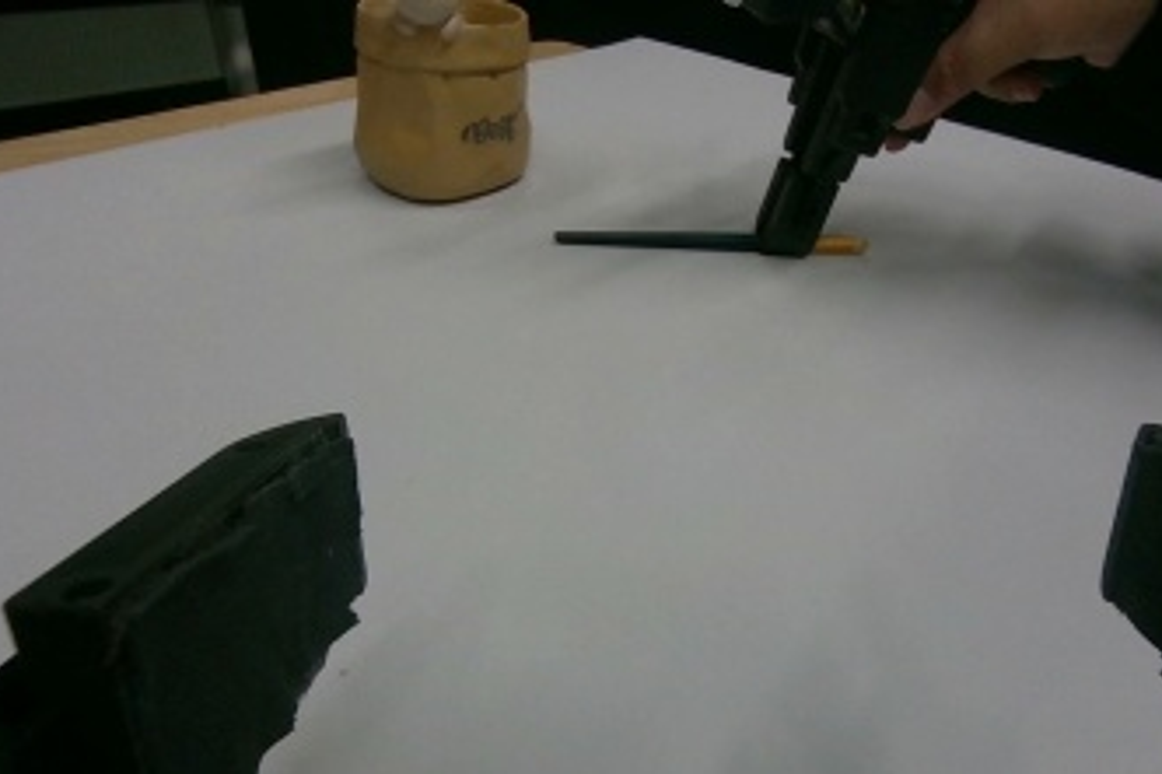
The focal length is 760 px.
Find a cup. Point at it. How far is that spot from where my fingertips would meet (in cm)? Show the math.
Where the fingertips would meet: at (726, 471), depth ≈ 11.4 cm
Cup: at (442, 96), depth ≈ 33.8 cm
Forward = object depth - fingertip depth = 33.8 - 11.4 = 22.4 cm
Right of the fingertips ≈ -10.7 cm
Down from the fingertips ≈ -15.2 cm
Distance = √(forward² + right² + down²) = √(22.4² + (-10.7)² + (-15.2)²) = 29.1 cm
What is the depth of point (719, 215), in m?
0.395
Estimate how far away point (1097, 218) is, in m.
0.455
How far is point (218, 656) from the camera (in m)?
0.066
